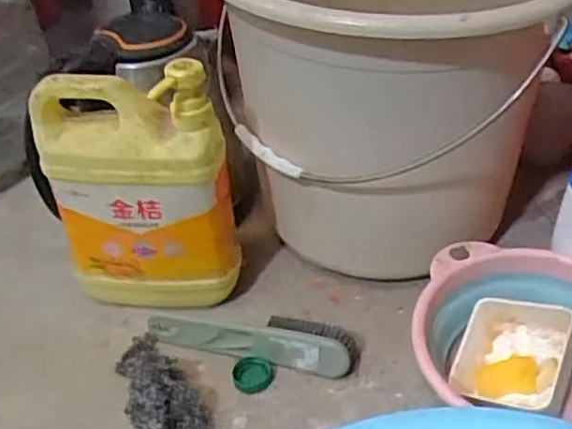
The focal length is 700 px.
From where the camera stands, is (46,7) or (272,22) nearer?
(272,22)

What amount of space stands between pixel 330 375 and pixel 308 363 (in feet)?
0.07

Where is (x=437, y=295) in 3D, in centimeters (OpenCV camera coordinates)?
(12.7, 6.8, 57.7)

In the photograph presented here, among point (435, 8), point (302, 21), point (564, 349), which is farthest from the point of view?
point (435, 8)

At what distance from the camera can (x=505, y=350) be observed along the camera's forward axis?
0.57 m

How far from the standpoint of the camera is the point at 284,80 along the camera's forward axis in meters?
0.56

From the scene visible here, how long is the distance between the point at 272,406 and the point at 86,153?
253 millimetres

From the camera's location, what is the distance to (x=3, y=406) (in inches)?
24.16

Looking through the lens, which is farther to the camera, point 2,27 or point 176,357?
point 2,27

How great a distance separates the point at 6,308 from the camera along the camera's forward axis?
709mm

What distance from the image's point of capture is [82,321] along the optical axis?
0.69 m

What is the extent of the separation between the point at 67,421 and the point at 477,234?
40.7cm

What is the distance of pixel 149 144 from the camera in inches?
22.53

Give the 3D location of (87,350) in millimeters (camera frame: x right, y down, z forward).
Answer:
(-176, 122, 655)

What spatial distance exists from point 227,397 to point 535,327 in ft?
0.86

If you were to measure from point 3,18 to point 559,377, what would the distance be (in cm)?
73.9

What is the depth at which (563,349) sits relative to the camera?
536 millimetres

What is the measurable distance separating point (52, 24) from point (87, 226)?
0.55 metres

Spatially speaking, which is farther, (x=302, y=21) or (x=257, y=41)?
(x=257, y=41)

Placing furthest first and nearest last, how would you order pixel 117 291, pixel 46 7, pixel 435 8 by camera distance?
pixel 46 7
pixel 435 8
pixel 117 291

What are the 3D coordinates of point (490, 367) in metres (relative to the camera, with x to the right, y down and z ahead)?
(0.168, 0.126, 0.563)

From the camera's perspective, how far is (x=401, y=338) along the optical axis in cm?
63.1

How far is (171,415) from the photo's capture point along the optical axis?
0.55 meters
